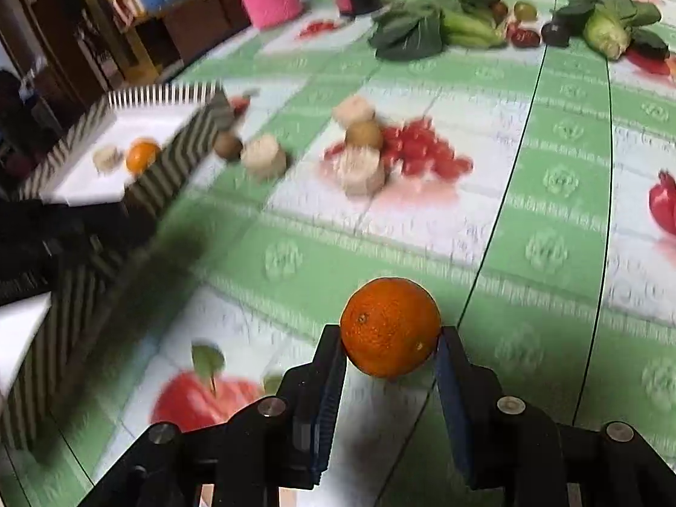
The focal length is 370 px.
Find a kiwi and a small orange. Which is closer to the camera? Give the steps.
Kiwi: pixel (362, 134), depth ≈ 21.0 cm
Small orange: pixel (389, 319), depth ≈ 10.3 cm
Depths: 10.3 < 21.0
Closer to the camera: small orange
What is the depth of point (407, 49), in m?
0.301
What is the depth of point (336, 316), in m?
0.165
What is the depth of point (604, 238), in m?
0.163
